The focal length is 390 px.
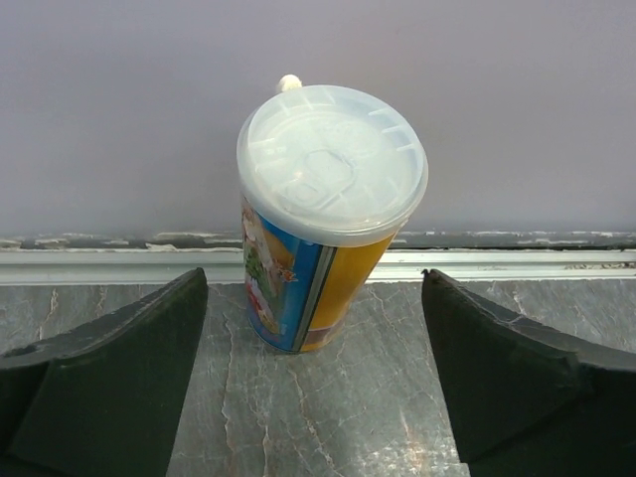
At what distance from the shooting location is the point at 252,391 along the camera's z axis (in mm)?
222

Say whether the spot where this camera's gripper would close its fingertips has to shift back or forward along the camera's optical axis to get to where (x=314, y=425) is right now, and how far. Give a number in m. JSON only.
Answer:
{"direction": "forward", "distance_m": 0.067}

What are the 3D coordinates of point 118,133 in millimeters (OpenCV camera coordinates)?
(-112, -60, 217)

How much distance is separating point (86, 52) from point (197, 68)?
0.156 feet

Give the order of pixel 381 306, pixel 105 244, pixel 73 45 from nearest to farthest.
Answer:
pixel 73 45 → pixel 381 306 → pixel 105 244

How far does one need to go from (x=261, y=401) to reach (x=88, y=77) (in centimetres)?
19.0

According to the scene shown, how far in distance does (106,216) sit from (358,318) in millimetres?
198

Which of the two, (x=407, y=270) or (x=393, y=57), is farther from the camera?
(x=407, y=270)

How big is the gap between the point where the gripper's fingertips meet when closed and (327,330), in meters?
0.06

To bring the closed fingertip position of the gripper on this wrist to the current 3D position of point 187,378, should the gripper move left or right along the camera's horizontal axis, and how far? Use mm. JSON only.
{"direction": "left", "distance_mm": 42}

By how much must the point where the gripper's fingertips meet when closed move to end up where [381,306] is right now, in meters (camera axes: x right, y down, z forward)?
(0.044, 0.028, 0.111)

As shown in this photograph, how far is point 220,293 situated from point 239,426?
0.264 ft

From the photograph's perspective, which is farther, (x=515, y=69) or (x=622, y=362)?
(x=515, y=69)

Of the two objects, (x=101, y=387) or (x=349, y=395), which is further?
(x=349, y=395)

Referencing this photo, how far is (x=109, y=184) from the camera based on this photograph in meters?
0.26

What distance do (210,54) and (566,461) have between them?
0.19m

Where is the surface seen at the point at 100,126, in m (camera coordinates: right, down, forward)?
(-0.119, -0.062, 0.211)

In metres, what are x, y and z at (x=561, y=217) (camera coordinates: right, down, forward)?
(0.230, -0.021, 0.362)

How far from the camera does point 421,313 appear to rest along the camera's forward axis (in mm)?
262

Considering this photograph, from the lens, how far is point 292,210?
117mm

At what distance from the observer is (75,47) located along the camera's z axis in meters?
0.17

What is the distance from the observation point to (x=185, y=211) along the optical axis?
290 mm

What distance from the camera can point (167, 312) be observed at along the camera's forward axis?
0.11 m

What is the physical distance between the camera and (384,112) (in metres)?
0.14

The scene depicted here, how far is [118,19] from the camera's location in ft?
0.53

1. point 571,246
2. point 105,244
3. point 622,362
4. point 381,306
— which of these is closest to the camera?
point 622,362

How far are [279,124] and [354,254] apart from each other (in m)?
0.05
